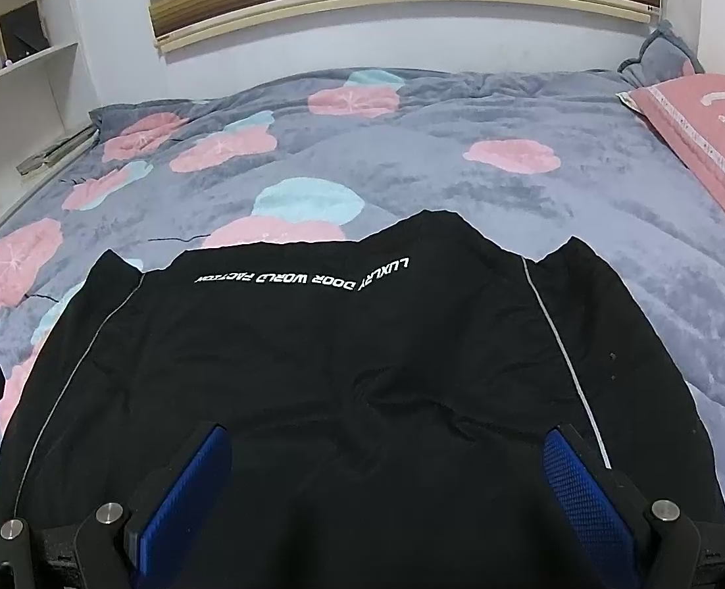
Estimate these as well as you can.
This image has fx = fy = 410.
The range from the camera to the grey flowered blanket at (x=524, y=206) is 18.8 inches.
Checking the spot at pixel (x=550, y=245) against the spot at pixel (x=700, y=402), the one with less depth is the spot at pixel (x=700, y=402).
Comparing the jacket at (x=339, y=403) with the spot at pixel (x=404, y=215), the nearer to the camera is the jacket at (x=339, y=403).
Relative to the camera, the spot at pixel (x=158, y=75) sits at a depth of 38.5 inches.
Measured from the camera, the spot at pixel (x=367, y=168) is 23.7 inches away.
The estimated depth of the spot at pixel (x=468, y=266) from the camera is 10.6 inches.
